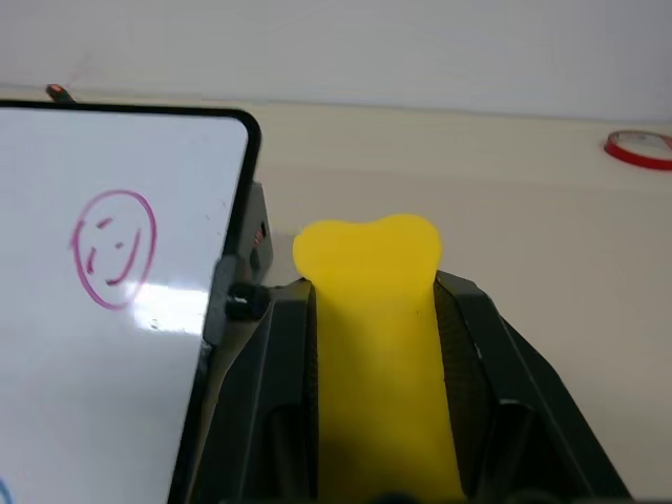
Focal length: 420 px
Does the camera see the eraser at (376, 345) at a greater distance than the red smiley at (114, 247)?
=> Nope
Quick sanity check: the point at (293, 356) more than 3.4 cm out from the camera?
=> Yep
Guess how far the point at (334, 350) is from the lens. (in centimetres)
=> 9.1 cm
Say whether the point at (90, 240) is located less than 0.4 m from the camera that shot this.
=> Yep
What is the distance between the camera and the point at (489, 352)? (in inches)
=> 2.6 in
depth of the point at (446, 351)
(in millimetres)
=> 85 mm
